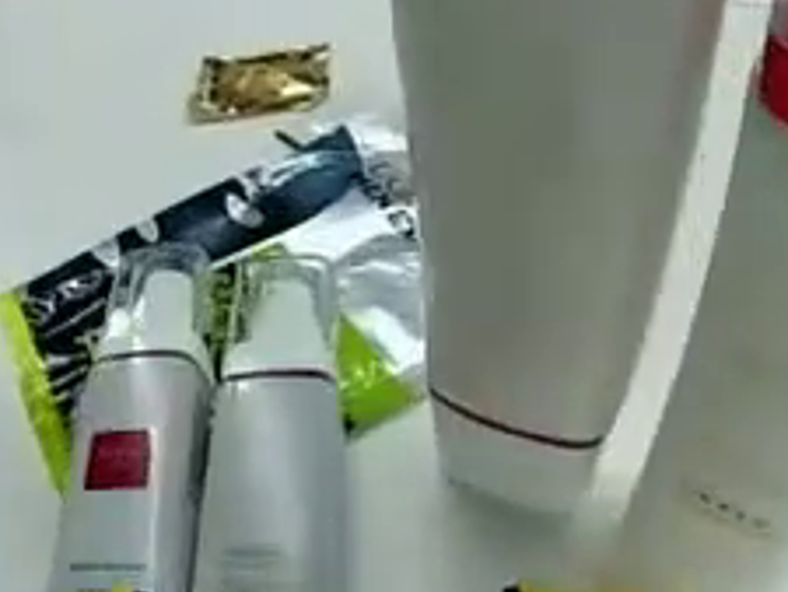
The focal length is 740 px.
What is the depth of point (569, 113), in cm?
9.9
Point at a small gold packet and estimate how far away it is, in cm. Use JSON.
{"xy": [278, 82], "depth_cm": 33.8}
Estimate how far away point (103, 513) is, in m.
0.145
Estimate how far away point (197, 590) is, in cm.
13.2
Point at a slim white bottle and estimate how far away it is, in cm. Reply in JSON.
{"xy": [138, 422], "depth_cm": 16.1}
